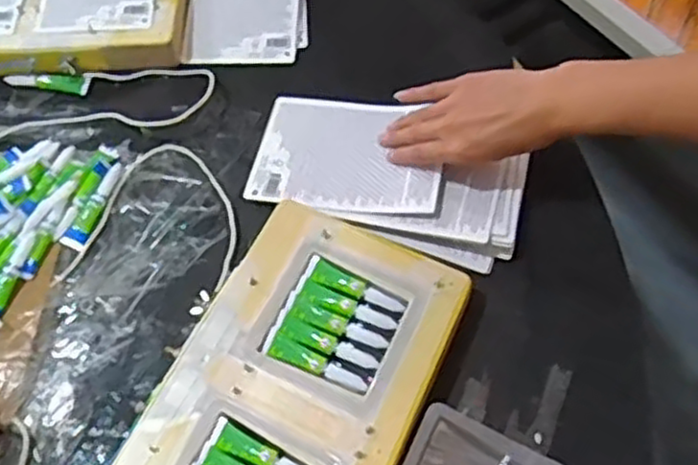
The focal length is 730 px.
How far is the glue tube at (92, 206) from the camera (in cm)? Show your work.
Opposite edges: (122, 165), (64, 246)
Real span ~ 8.8 cm
Apparent span = sqrt((122 - 64)**2 + (246 - 165)**2) = 100 px
Depth = focal length * real span / apparent span = 730 * 8.8 / 100 = 64.2 cm
